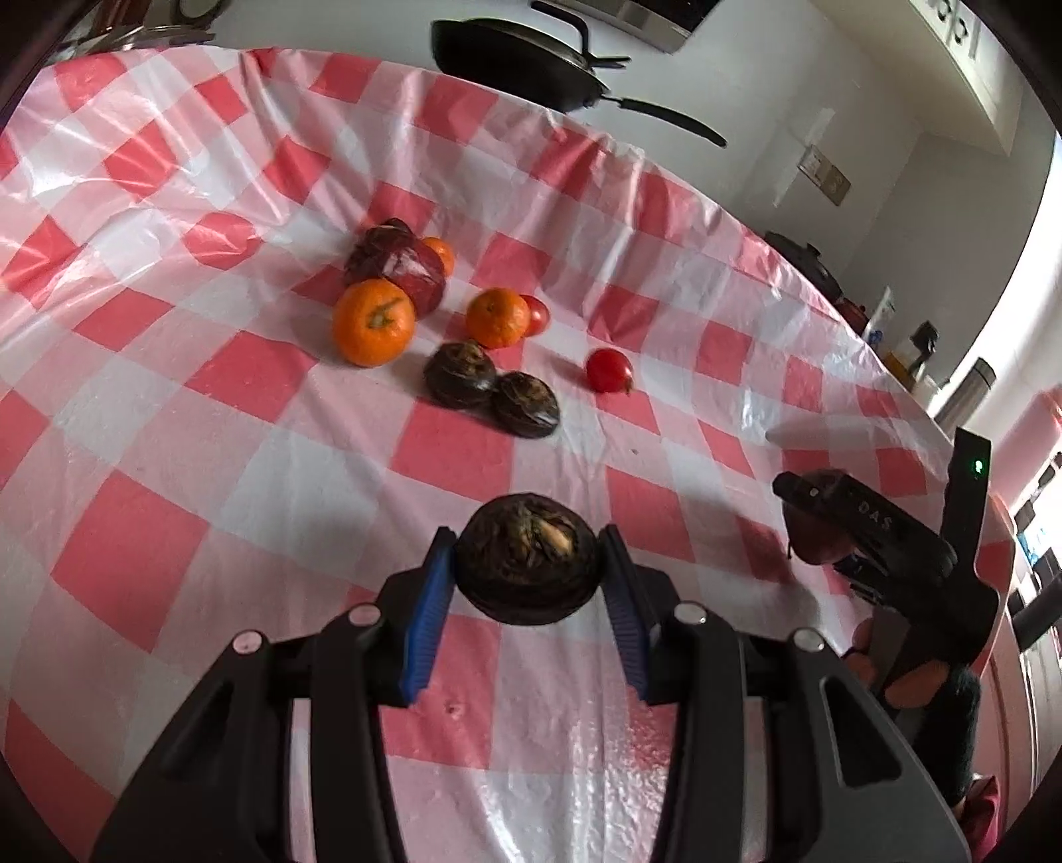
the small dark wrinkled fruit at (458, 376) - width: 3.7 centimeters
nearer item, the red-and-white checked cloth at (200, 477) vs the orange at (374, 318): the red-and-white checked cloth
